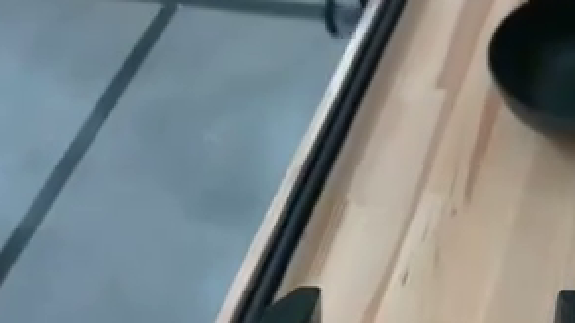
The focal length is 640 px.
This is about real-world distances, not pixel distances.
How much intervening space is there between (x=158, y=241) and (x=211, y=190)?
0.684ft

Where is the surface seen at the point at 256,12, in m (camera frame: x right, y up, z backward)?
(-0.094, 0.510, -2.298)

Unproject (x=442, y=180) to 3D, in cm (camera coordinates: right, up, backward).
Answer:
(13.9, -1.7, -56.2)

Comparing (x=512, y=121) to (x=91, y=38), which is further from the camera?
(x=91, y=38)

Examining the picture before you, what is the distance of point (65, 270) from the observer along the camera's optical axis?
76.85 inches

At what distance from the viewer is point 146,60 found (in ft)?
7.738

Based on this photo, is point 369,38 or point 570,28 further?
point 369,38

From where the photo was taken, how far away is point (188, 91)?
7.206 feet

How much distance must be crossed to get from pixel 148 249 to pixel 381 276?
144.4 centimetres

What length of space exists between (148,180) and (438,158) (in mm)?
1563

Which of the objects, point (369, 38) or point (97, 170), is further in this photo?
point (97, 170)

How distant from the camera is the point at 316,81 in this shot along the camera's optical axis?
202.3 centimetres

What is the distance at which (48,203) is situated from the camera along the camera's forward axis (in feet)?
7.003

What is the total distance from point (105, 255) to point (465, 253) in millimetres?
1578

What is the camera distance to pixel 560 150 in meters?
0.534

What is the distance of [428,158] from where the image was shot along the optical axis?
58.0cm

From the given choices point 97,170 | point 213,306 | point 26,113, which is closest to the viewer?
point 213,306

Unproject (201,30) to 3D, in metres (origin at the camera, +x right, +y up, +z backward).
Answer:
(-0.286, 0.453, -2.348)

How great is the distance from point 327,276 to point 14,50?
2.409 metres

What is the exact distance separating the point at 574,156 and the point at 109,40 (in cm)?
219.4

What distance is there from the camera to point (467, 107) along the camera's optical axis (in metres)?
0.597

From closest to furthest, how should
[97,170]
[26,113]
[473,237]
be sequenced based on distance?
[473,237], [97,170], [26,113]

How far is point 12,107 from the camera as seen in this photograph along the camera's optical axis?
96.95 inches
